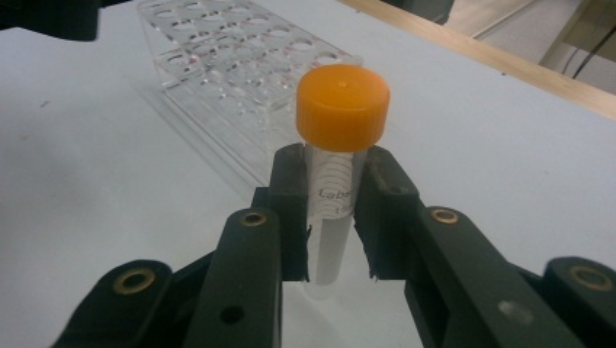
1. Depth reading at the surface at (513, 309)?
1. 0.4 inches
2. 0.7 inches
3. 1.8 inches
4. 1.1 inches
3.
2. Tell me how far into the scene the surface at (570, 39) sits, measured from the camera.
1. 46.1 inches
2. 27.2 inches
1.
3. Need depth of the surface at (369, 229) from the camera.
1. 6.2 inches
2. 3.3 inches
2.
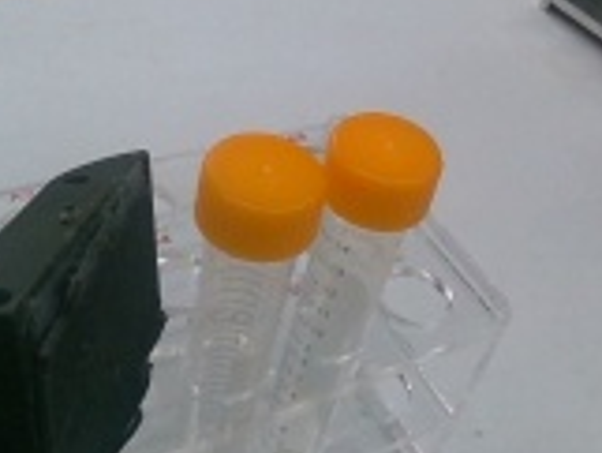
4. Depth reading at the surface at (173, 211)?
1. 74.5 inches
2. 7.7 inches
3. 16.5 inches
4. 35.0 inches
2.
5. Tell me how far into the scene the surface at (431, 65) sits, measured from the camera.
1. 9.0 inches
2. 5.2 inches
3. 15.5 inches
4. 3.0 inches
3.
6. Need depth of the surface at (566, 398) from the camera.
1. 10.3 inches
2. 6.2 inches
3. 17.1 inches
4. 3.8 inches
1.
